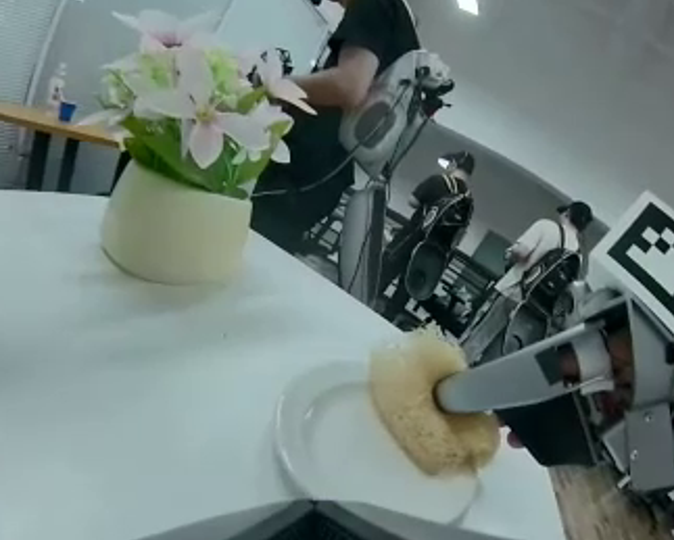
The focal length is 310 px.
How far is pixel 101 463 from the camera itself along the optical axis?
0.081 meters

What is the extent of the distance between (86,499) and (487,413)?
0.217m

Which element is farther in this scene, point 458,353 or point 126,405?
point 458,353

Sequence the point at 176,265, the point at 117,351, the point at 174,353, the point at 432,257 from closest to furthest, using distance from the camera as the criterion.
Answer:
the point at 117,351 < the point at 174,353 < the point at 176,265 < the point at 432,257

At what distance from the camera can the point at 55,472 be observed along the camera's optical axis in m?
0.068

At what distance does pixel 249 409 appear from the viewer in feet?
0.495

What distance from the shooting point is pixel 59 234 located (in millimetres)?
211

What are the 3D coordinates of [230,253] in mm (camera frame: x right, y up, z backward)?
(-94, 17, -276)

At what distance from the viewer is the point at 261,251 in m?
0.444

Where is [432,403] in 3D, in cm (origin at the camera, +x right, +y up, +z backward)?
(6.4, -8.4, -18.9)

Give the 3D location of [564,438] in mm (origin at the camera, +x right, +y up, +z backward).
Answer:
(162, -107, -174)

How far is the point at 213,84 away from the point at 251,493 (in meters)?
0.227

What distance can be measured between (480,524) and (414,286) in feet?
6.923

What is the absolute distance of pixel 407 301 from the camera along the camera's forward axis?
2577mm

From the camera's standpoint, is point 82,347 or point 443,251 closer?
point 82,347

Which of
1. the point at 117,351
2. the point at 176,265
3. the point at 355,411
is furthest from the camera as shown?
the point at 176,265

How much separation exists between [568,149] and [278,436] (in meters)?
3.479

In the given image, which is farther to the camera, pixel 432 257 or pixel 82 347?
pixel 432 257

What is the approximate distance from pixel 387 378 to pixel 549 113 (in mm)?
3438

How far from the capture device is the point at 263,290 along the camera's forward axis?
0.314 meters

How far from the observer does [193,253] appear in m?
0.238

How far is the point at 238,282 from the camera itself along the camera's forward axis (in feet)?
0.990

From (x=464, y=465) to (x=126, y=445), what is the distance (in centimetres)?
19.6
